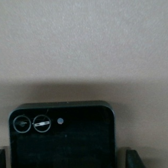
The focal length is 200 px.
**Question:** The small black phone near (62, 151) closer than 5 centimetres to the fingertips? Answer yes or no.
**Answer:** yes

